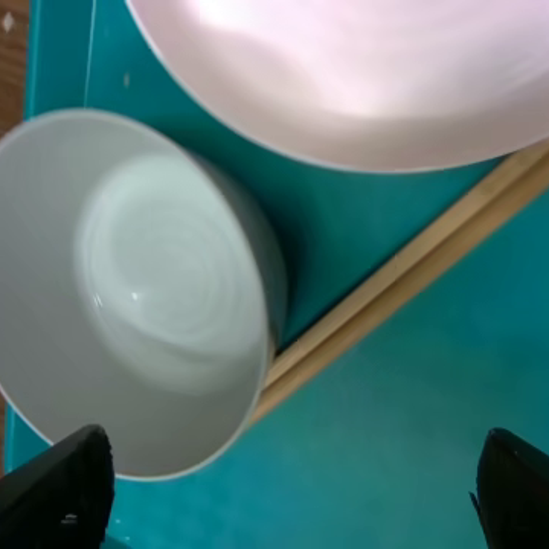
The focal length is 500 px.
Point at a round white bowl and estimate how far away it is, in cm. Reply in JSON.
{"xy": [122, 266], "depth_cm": 19.8}
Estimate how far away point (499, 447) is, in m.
0.086
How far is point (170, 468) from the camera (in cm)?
15.8
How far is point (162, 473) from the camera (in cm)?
15.8
